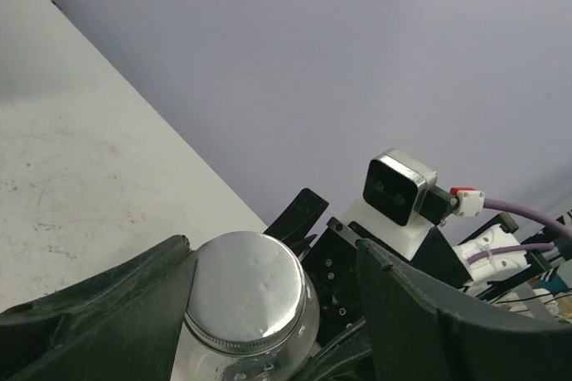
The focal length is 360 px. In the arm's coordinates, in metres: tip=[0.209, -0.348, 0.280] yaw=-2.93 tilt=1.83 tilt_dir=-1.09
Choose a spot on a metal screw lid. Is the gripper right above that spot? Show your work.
Metal screw lid: pixel (247, 282)
Where the gripper would land: (257, 255)
Gap right in the image ≈ 0.001 m
Gap up in the image ≈ -0.010 m
Image right, in the arm's axes = (cos(yaw), sin(yaw)) = (cos(-2.93), sin(-2.93)) = (-0.978, -0.210)
Image up, in the arm's axes = (-sin(yaw), cos(yaw)) = (0.210, -0.978)
Move = gap right × image right + gap up × image up = 0.001 × (-0.978, -0.210) + (-0.010) × (0.210, -0.978) = (-0.003, 0.010) m
New position = tip + move = (0.209, -0.348) + (-0.003, 0.010) = (0.206, -0.338) m
Length of the move = √((-0.003)² + 0.010²) = 0.010 m
Lined up (within 0.02 m)? 0.010 < 0.02, so yes
